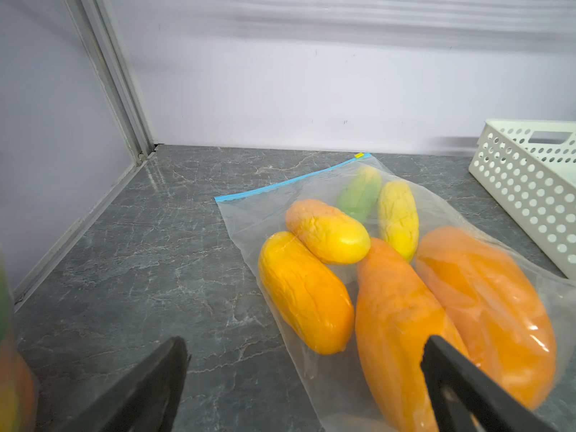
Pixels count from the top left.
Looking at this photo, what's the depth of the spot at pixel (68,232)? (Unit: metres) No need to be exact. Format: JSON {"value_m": 0.32}
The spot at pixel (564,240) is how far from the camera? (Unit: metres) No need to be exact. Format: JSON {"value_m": 0.26}
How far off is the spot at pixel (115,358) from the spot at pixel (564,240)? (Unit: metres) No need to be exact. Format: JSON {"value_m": 0.47}
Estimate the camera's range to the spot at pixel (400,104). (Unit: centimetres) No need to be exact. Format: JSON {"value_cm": 44}
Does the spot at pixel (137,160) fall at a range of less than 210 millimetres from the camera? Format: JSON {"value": false}
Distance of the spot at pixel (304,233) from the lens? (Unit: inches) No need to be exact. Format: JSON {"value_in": 9}
